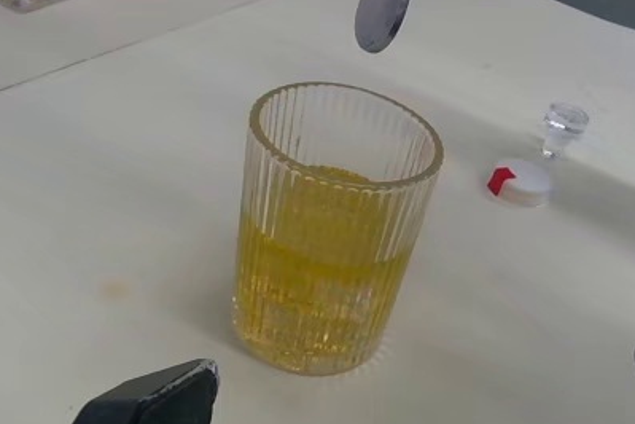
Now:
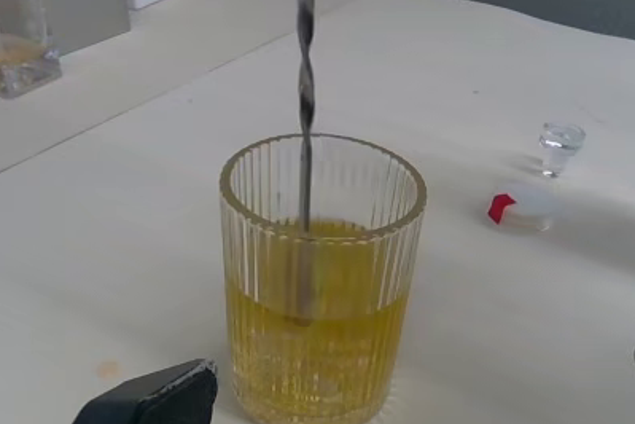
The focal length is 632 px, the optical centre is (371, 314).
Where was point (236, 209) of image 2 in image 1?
[264, 146]
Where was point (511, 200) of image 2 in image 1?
[511, 174]
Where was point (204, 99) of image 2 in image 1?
[218, 39]
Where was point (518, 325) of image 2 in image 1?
[507, 294]
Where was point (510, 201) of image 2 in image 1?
[510, 175]
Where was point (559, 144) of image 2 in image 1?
[562, 125]
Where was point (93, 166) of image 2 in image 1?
[104, 92]
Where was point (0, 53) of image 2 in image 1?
out of view
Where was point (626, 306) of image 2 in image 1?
[609, 288]
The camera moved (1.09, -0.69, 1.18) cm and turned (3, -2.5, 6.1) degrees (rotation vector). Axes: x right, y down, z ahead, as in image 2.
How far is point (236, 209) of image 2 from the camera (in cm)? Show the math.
Same point in image 1: (264, 146)
Lens distortion: small
Without the rotation = (264, 146) rotated by (-3, 2.5, -6.1) degrees = (278, 193)
Shift in x = 278 − 236 = 42 px
Pixels from centre = 278 − 371 = -93 px
Depth = (focal length × move right − pixels from centre × move ahead) / shift = (632 × 1.09 − (-93) × 1.18) / 42 = (688.88 − (-109.74)) / 42 = 798.62 / 42 = 19.0 cm
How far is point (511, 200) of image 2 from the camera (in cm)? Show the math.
Same point in image 1: (511, 174)
Lens distortion: small
Without the rotation = (511, 174) rotated by (-3, 2.5, -6.1) degrees = (525, 192)
Shift in x = 525 − 511 = 14 px
Pixels from centre = 525 − 371 = 154 px
Depth = (focal length × move right − pixels from centre × move ahead) / shift = (632 × 1.09 − 154 × 1.18) / 14 = (688.88 − 181.72) / 14 = 507.16 / 14 = 36.2 cm
